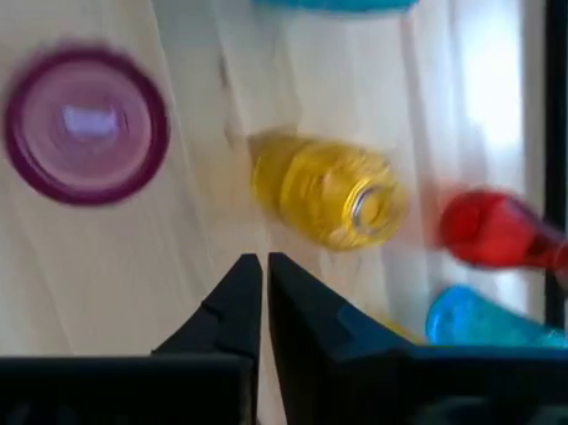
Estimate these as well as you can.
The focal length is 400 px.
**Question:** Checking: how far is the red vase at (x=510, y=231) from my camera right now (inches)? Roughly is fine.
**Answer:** The red vase at (x=510, y=231) sits about 12 inches away.

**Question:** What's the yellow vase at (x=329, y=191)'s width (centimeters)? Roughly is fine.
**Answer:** Probably around 6 centimeters.

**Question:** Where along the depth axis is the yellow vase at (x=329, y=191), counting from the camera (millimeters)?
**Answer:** About 206 millimeters.

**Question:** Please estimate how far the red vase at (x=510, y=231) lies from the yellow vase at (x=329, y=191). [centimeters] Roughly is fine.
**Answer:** Approximately 19 centimeters.

